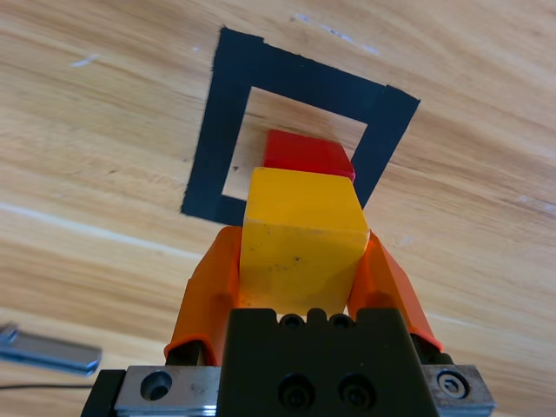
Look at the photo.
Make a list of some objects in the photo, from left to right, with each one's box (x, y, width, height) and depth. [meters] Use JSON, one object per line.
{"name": "metal bar", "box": [0, 323, 102, 52], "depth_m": 0.247}
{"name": "black tape square", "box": [182, 28, 238, 197], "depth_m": 0.161}
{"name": "red block", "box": [264, 129, 91, 53], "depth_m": 0.154}

